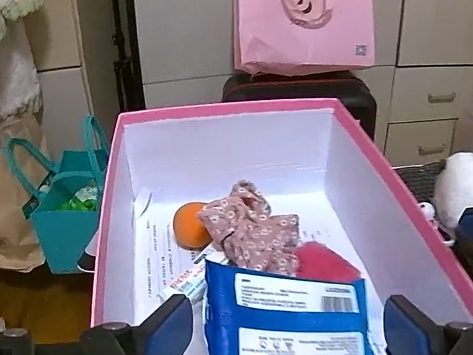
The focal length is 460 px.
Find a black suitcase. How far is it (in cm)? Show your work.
Pixel: (340, 85)
Opposite edges: (237, 74), (376, 109)
Apparent size = √((376 − 237)² + (109 − 74)²) = 143 px
Physical size ≈ 35.0 cm
Distance from the camera = focal length × physical size / apparent size = 460 × 35.0 / 143 = 112.6 cm
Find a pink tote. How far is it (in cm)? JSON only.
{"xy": [302, 16], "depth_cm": 97.7}
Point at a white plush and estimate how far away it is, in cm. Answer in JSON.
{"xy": [465, 179], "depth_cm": 41.6}
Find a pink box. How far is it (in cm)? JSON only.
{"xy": [306, 151], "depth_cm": 45.0}
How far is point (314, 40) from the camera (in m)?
0.993
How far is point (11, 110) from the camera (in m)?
1.046
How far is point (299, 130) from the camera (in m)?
0.433
